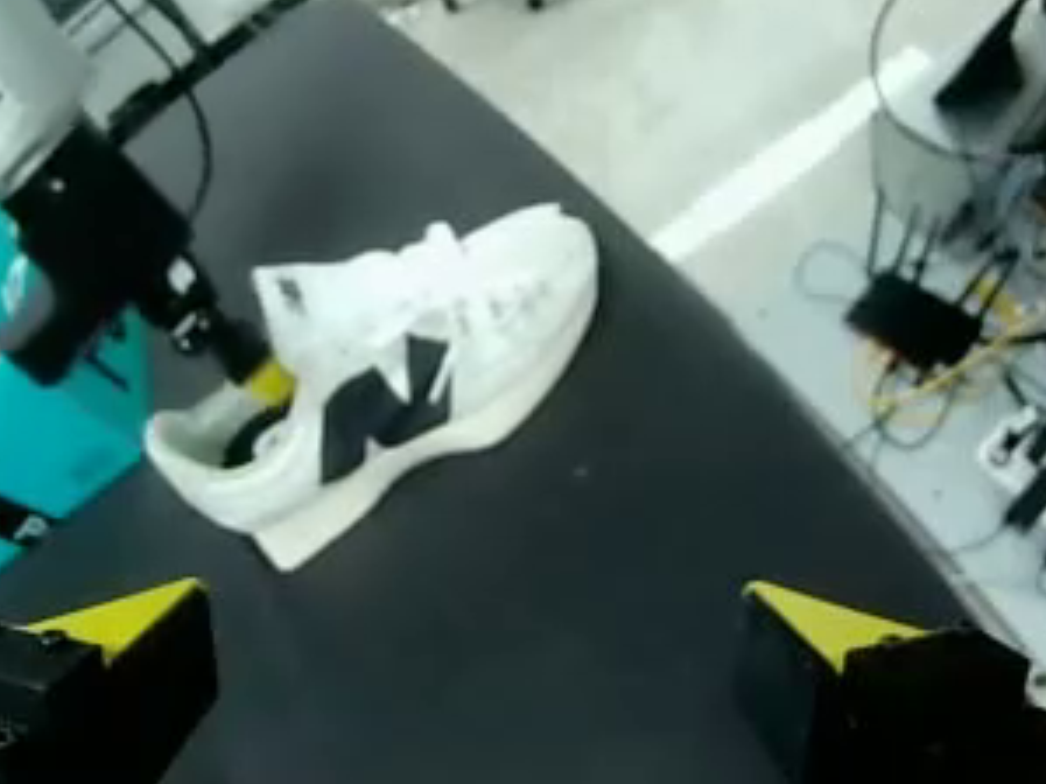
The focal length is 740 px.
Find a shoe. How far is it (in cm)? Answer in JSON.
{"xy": [425, 348], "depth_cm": 39.3}
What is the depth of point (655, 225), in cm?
150.2
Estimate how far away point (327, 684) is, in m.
0.38
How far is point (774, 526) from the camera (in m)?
0.33
